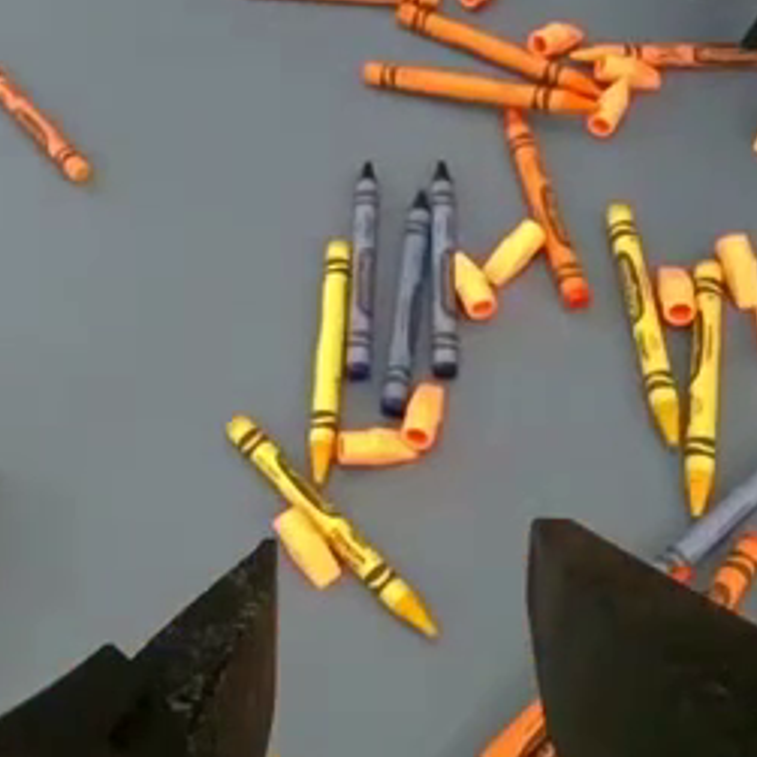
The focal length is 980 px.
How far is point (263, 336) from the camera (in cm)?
34.1
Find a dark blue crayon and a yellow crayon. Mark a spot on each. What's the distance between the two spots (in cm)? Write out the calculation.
Dark blue crayon: pixel (396, 381), depth ≈ 32.0 cm
Yellow crayon: pixel (251, 441), depth ≈ 31.5 cm
Offset across the image ≈ 5.1 cm
Depth offset = 32.0 - 31.5 = 0.5 cm
Straight-line distance = sqrt(offset across the image^2 + depth offset^2) = sqrt(5.1^2 + 0.5^2) = 5.1 cm
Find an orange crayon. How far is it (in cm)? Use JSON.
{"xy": [34, 125], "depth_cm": 39.2}
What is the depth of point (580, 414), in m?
0.315
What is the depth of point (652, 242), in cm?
34.4
